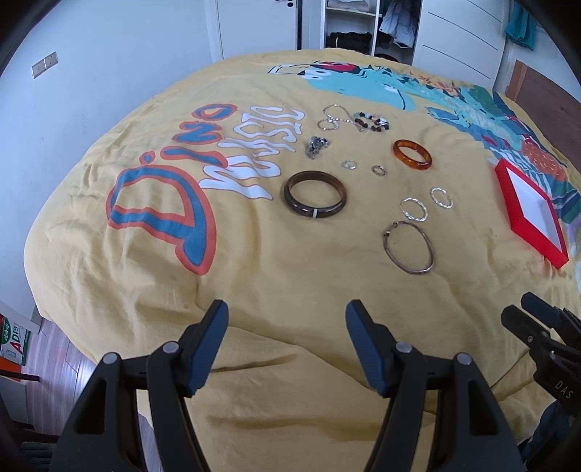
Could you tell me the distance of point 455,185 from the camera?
285 millimetres

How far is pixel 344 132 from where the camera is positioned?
1.156 ft

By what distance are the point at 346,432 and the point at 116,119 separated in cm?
174.9

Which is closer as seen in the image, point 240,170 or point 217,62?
point 240,170

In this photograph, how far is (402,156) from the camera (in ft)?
1.025

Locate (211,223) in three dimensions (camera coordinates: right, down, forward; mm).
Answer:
(-81, -23, 228)

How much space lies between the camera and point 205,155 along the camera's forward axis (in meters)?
0.295

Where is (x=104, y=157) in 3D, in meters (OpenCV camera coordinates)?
(-0.407, -0.195, 0.343)

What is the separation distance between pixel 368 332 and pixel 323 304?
101 mm

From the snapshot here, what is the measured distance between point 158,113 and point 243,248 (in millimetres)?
528

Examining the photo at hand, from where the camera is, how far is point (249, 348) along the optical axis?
0.151 m

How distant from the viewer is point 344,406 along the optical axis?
12.0 centimetres

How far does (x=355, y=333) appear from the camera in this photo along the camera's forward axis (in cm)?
9.8

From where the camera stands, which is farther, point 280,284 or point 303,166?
point 303,166

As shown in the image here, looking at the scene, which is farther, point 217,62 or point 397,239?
point 217,62

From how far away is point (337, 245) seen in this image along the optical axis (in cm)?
21.8

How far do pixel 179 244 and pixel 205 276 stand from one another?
0.049 meters
